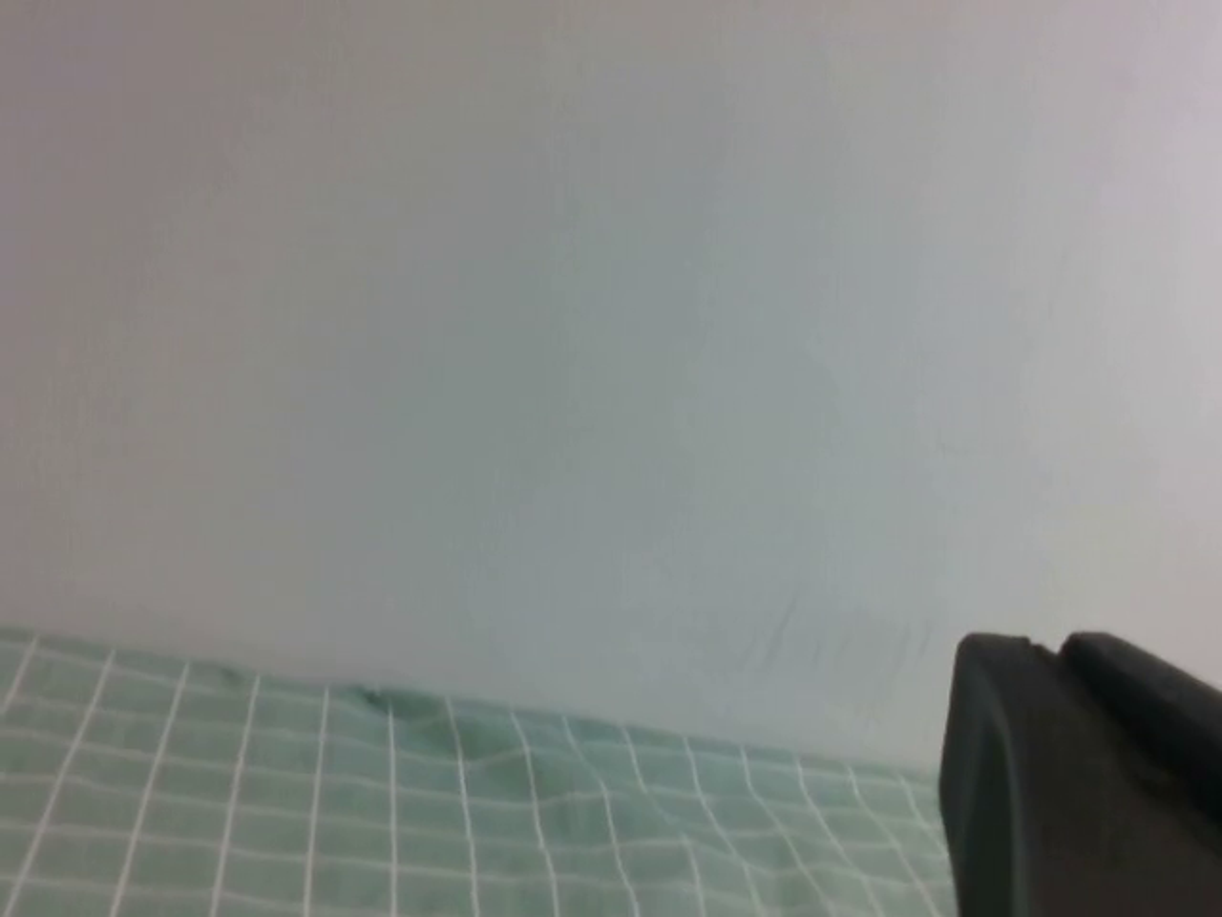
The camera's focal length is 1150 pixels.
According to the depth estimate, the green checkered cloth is 67.5 centimetres from the camera.
